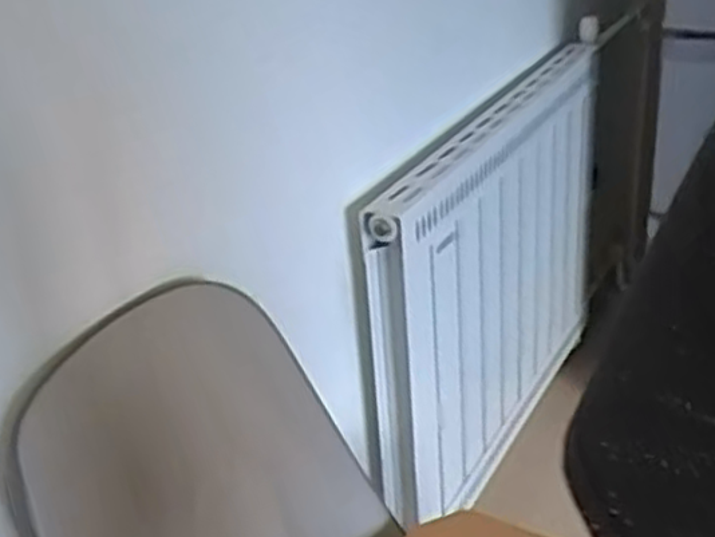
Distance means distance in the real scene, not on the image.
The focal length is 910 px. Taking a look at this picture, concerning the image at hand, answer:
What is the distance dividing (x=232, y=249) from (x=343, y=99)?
9.51 inches

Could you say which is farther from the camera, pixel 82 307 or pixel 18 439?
pixel 82 307

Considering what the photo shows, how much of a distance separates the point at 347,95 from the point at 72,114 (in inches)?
16.01

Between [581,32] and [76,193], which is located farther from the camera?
[581,32]

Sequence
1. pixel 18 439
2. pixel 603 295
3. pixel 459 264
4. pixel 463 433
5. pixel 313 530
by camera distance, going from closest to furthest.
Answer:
pixel 18 439 < pixel 313 530 < pixel 459 264 < pixel 463 433 < pixel 603 295

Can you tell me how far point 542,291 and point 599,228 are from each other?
0.64 meters

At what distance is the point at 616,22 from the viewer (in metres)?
1.96

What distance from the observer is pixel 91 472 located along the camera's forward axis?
32.51 inches

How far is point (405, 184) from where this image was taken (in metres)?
1.23

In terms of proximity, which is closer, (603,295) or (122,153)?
(122,153)

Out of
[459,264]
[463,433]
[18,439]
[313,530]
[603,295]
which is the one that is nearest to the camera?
[18,439]

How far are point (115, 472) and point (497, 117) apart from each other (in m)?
0.86

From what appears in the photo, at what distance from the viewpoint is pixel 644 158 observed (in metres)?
2.36

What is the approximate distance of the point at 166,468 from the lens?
884mm

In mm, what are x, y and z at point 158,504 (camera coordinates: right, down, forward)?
(-189, 224, 883)

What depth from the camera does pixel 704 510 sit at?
10.50 inches

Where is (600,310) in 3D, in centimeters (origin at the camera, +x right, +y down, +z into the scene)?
(57.6, 9.8, 215.0)

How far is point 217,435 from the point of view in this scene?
36.20 inches

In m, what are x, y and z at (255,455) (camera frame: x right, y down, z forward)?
(-0.106, 0.193, 0.955)

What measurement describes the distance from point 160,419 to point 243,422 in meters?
0.10

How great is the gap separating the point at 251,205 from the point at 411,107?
0.32 metres

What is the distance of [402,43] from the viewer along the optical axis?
124.4cm

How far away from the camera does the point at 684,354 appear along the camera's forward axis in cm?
26.0
